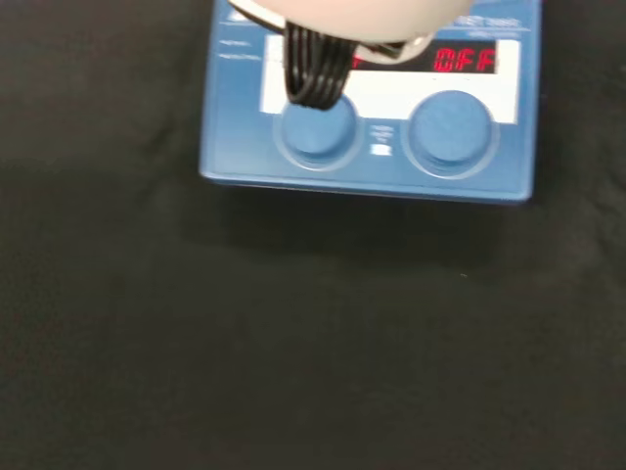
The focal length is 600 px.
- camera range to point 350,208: 31.4 cm.
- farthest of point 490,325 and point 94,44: Point 94,44.
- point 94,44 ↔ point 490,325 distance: 29.2 cm.
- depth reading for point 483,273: 29.3 cm.
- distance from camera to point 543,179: 31.0 cm.
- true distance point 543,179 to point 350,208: 10.0 cm.
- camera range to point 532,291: 28.7 cm.
